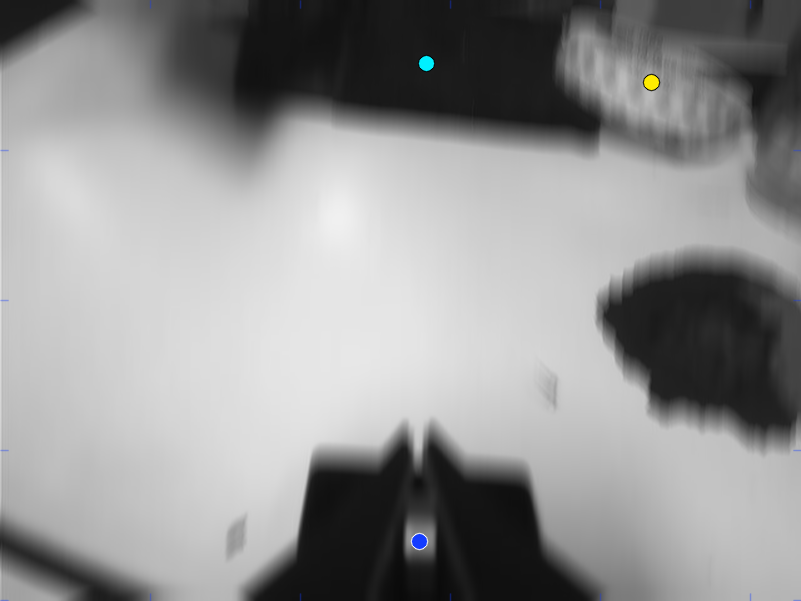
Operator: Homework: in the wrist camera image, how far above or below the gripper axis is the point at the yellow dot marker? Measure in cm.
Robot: up 2.2 cm
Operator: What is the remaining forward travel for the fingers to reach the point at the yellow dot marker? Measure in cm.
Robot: approx. 25.4 cm
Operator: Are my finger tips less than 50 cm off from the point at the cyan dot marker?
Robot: yes
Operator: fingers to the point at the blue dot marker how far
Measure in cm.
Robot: approx. 2.6 cm
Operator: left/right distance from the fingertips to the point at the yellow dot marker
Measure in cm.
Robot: right 13.1 cm
